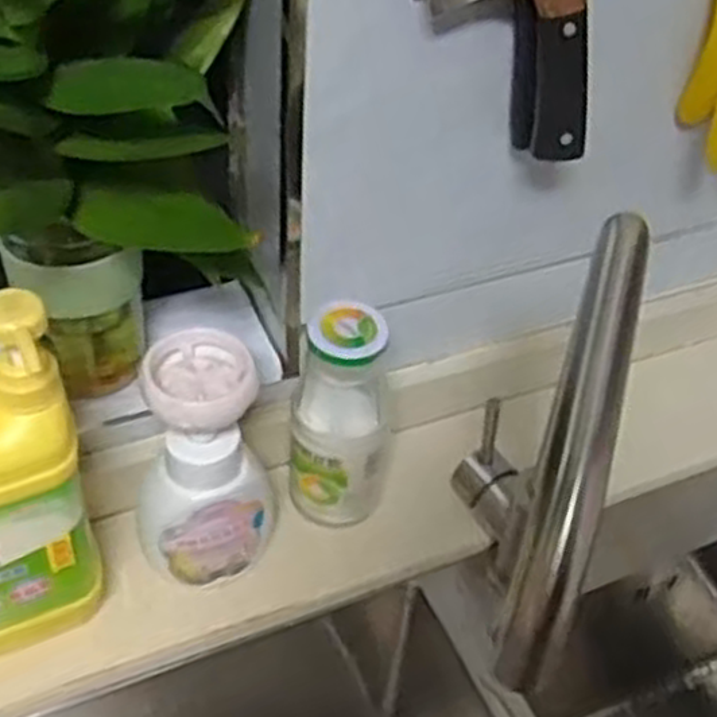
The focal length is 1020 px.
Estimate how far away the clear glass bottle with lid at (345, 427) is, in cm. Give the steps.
Edge pixels: (338, 300), (338, 526)
True size ≈ 14.4 cm
Apparent size = 526 - 300 = 226 px
Depth = focal length * true size / apparent size = 1020 * 14.4 / 226 = 65.0 cm
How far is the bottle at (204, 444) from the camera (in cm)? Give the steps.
Edge pixels: (208, 328), (206, 585)
True size ≈ 15.7 cm
Apparent size = sqrt((208 - 206)^2 + (585 - 328)^2) = 257 px
Depth = focal length * true size / apparent size = 1020 * 15.7 / 257 = 62.3 cm
